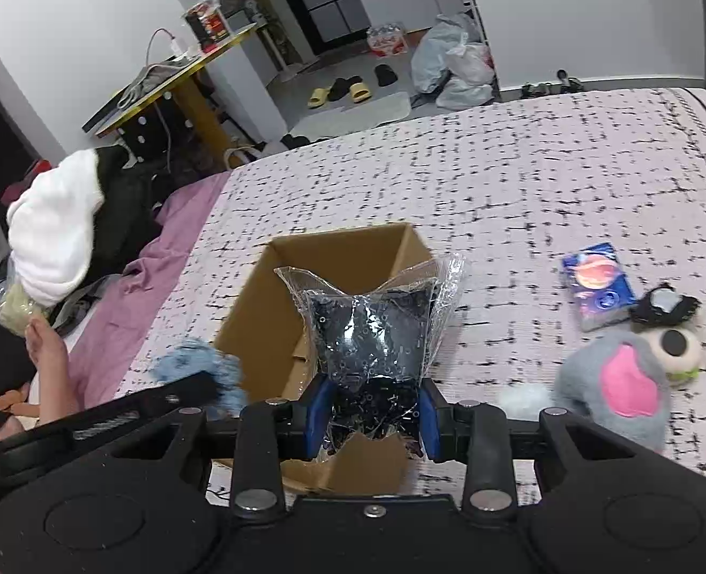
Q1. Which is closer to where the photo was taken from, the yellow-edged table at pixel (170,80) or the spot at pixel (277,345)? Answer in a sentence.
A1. In the depth comparison of the yellow-edged table at pixel (170,80) and the spot at pixel (277,345), the closer one is the spot at pixel (277,345).

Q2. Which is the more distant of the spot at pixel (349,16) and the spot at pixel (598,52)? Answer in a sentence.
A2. Between the spot at pixel (349,16) and the spot at pixel (598,52), the greater distance from the camera belongs to the spot at pixel (349,16).

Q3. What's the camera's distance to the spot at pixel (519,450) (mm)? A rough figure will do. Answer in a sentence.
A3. Looking through the camera, the spot at pixel (519,450) is about 83 mm away.

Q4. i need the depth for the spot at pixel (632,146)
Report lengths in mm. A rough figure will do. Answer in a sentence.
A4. The distance between the lens and the spot at pixel (632,146) is 401 mm.

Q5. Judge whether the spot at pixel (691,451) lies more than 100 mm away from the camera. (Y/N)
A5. Y.

